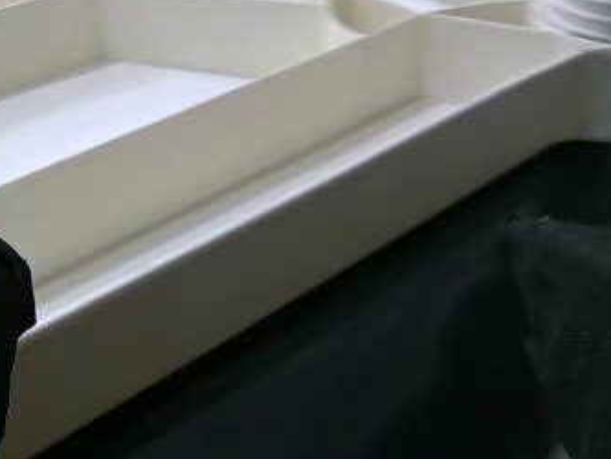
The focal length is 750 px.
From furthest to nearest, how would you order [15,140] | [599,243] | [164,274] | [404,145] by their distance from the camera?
[15,140], [404,145], [164,274], [599,243]

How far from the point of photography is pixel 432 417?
0.172m

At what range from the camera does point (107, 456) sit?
154 mm

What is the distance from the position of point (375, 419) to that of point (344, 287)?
0.046 metres

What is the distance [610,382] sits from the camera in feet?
0.275

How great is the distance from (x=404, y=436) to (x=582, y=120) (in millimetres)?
145

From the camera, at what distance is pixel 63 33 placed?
288mm

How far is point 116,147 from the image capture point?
0.189 meters

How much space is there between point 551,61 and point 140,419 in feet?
0.584

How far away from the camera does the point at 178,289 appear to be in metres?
0.159

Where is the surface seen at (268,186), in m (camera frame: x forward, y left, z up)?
(0.233, 0.012, 0.014)

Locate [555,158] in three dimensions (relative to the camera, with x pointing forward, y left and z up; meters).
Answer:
(0.261, -0.083, 0.024)

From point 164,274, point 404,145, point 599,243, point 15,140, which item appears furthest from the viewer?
point 15,140

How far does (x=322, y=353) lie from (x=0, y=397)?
0.340 ft

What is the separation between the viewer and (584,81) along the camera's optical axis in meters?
0.251

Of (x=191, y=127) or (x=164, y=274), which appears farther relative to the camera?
(x=191, y=127)

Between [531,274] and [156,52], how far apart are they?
0.234 metres

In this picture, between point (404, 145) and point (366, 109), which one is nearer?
point (404, 145)

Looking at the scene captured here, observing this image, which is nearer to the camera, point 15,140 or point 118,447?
point 118,447

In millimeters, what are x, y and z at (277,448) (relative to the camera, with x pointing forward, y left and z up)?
(159, 6, -46)

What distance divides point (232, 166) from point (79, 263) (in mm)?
59

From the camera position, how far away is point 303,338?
0.618 feet

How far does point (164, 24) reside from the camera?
294 mm
